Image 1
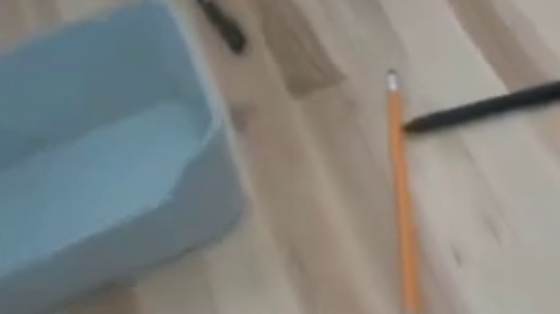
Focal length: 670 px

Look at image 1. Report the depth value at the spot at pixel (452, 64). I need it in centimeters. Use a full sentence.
The camera depth at the spot at pixel (452, 64) is 45.6 cm.
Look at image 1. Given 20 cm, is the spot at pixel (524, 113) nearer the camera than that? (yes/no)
No
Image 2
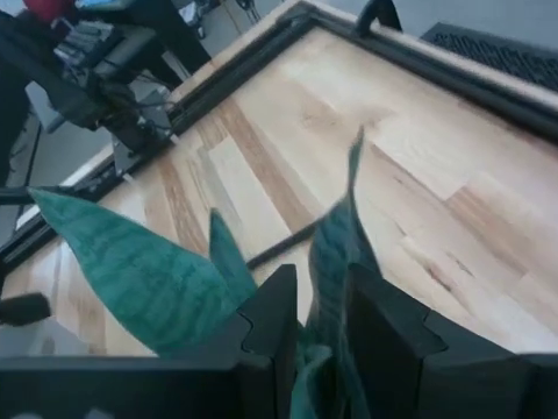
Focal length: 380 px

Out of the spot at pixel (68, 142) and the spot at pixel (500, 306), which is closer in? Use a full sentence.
In the depth comparison of the spot at pixel (68, 142) and the spot at pixel (500, 306), the closer one is the spot at pixel (500, 306).
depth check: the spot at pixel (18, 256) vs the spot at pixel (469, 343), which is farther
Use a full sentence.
Of the spot at pixel (18, 256) and the spot at pixel (469, 343), the one with the larger depth is the spot at pixel (18, 256).
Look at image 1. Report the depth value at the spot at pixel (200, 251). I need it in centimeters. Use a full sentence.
The picture puts the spot at pixel (200, 251) at a depth of 41.4 cm.
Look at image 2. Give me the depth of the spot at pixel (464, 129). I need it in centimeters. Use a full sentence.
Looking through the camera, the spot at pixel (464, 129) is about 37.0 cm away.
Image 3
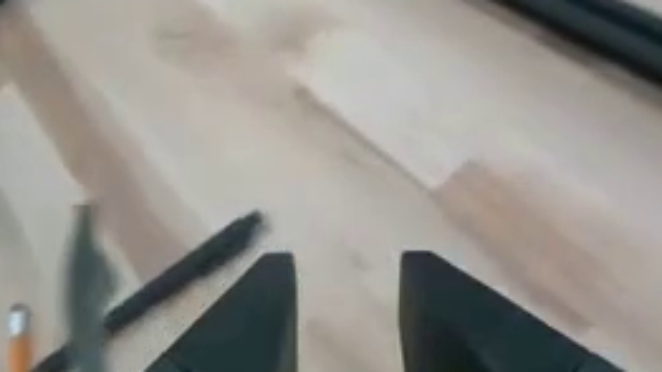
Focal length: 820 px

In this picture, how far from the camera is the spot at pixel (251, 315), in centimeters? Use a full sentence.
The distance from the camera to the spot at pixel (251, 315) is 8.5 cm.
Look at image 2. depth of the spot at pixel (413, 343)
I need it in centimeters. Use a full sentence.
The distance from the camera to the spot at pixel (413, 343) is 6.4 cm.
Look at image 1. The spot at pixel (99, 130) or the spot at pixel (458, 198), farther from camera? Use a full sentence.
Of the spot at pixel (99, 130) and the spot at pixel (458, 198), the more remote from the camera is the spot at pixel (99, 130).
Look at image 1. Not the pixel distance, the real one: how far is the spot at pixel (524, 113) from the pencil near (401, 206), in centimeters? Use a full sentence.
Taking depth into account, the spot at pixel (524, 113) and the pencil near (401, 206) are 10.4 cm apart.
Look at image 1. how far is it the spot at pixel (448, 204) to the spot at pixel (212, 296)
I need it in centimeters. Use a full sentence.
Going straight from the spot at pixel (448, 204) to the spot at pixel (212, 296) covers 14.9 cm.
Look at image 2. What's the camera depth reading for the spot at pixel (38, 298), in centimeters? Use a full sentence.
Along the camera's viewing axis, the spot at pixel (38, 298) is 37.7 cm out.
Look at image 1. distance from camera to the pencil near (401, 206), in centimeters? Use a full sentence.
From where the picture was taken, the pencil near (401, 206) is about 39.4 cm away.
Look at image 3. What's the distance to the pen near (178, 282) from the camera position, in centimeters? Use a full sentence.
The picture puts the pen near (178, 282) at a depth of 40.3 cm.
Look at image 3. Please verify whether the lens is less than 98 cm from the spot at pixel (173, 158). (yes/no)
Yes
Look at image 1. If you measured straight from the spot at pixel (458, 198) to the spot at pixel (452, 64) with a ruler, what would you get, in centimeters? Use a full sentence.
The Euclidean distance from the spot at pixel (458, 198) to the spot at pixel (452, 64) measures 10.9 cm.
